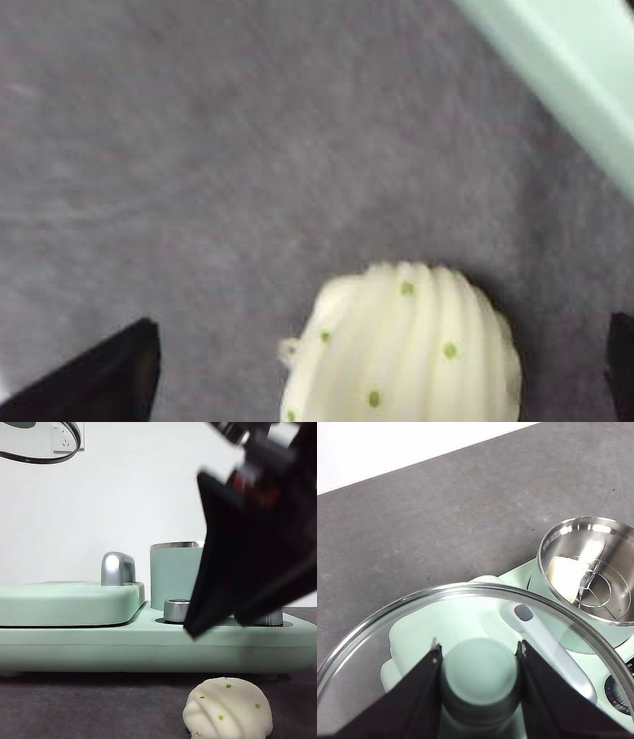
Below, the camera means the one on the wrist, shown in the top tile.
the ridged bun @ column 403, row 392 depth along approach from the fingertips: 2.8 cm
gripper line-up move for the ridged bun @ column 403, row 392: 0.4 cm right; 3.2 cm down
